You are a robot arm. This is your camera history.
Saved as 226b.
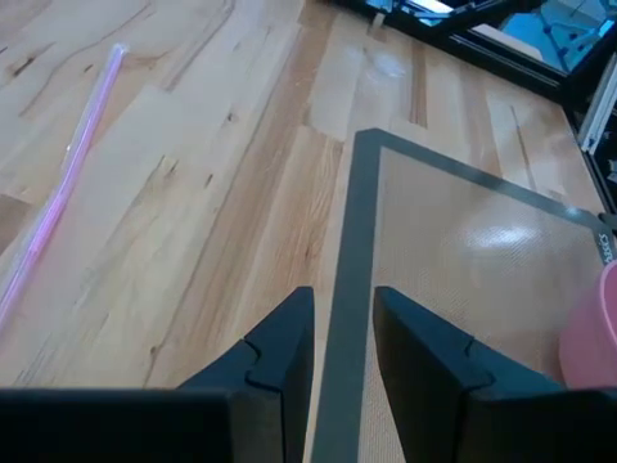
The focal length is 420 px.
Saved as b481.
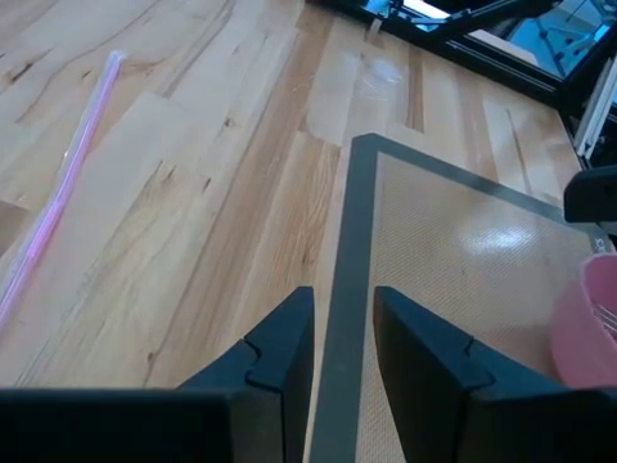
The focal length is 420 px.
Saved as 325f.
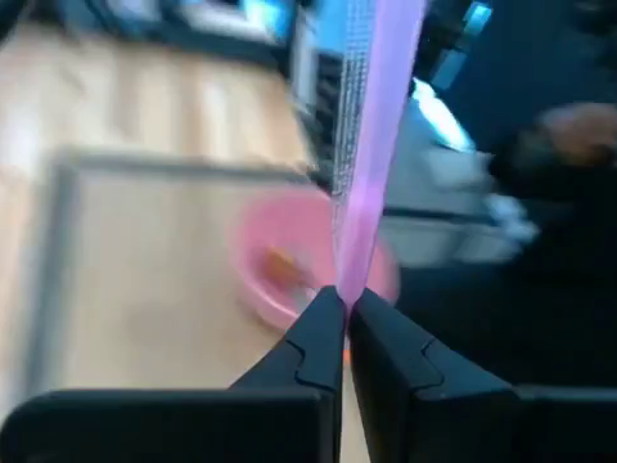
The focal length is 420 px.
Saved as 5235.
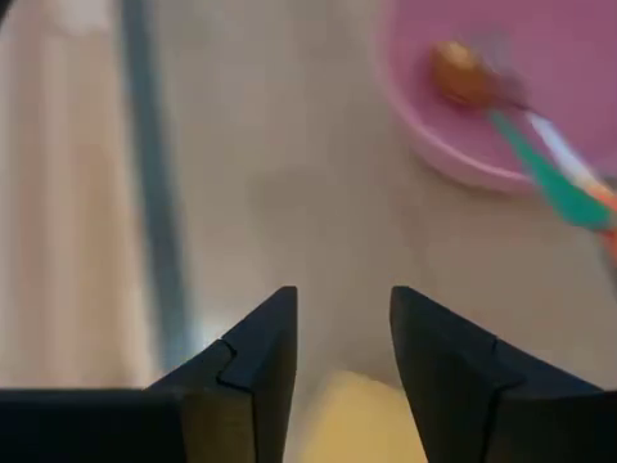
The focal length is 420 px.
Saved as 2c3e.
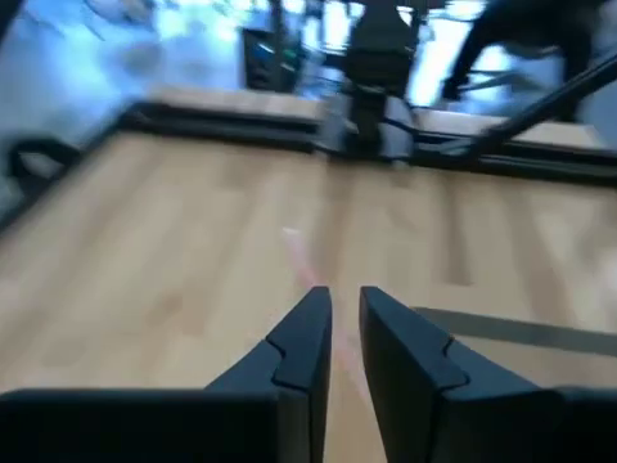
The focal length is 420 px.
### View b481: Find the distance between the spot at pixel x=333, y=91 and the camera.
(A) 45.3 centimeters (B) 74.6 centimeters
(A)

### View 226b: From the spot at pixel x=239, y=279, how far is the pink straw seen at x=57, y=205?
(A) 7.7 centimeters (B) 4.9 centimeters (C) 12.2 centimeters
(C)

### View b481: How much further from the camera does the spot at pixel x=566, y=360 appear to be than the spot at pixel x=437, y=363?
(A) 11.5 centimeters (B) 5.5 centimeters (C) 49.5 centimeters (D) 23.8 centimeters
(D)

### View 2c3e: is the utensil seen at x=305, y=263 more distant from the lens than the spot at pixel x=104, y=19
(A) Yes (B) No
(B)

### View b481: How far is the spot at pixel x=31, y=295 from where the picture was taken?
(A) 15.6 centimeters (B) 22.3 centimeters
(B)

